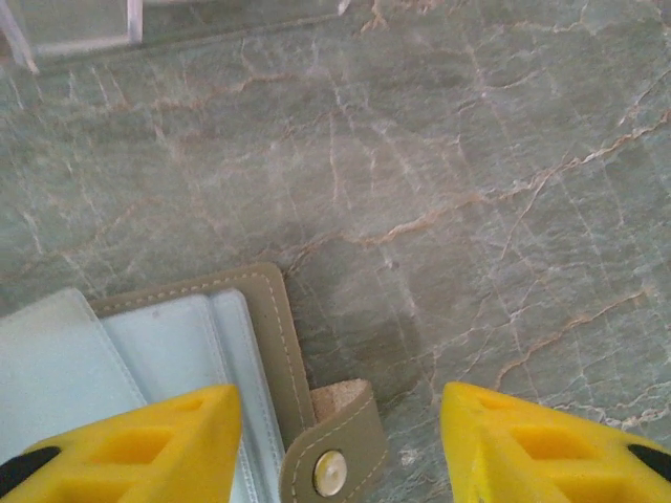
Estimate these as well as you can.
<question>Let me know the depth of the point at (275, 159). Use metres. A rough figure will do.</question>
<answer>About 0.12 metres.</answer>
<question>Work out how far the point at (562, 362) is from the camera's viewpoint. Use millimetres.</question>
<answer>It's about 131 millimetres away.</answer>
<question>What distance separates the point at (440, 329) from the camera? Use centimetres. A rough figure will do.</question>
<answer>About 13 centimetres.</answer>
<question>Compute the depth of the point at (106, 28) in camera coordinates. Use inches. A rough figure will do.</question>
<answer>I'd say 5 inches.</answer>
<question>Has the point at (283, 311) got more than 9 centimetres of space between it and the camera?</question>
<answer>yes</answer>
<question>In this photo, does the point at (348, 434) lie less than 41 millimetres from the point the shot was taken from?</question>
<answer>no</answer>
